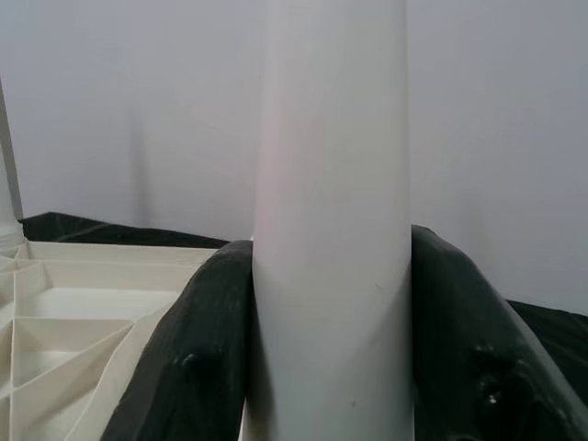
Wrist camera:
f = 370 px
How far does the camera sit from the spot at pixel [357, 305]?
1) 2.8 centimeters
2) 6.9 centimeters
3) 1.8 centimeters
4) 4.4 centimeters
2)
